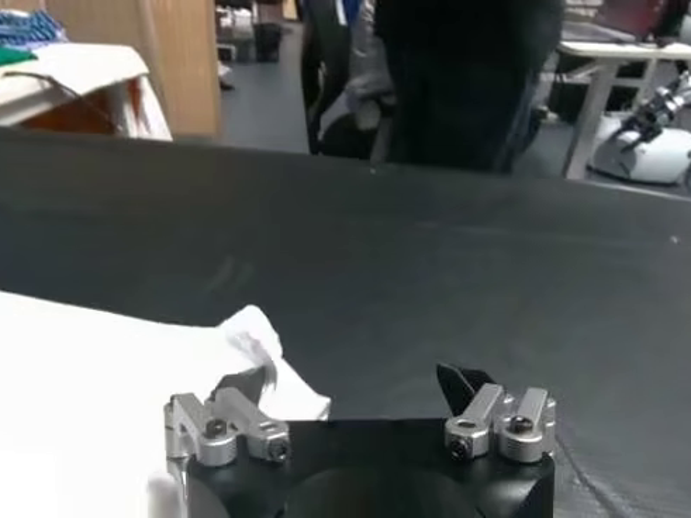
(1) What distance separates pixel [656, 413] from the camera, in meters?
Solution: 0.255
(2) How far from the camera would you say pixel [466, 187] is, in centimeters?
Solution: 48.3
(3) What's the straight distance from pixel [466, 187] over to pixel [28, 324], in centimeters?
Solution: 39.8
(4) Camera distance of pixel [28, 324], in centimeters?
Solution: 28.5
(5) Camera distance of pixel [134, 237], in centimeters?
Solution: 38.3
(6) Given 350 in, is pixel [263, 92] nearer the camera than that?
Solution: Yes.
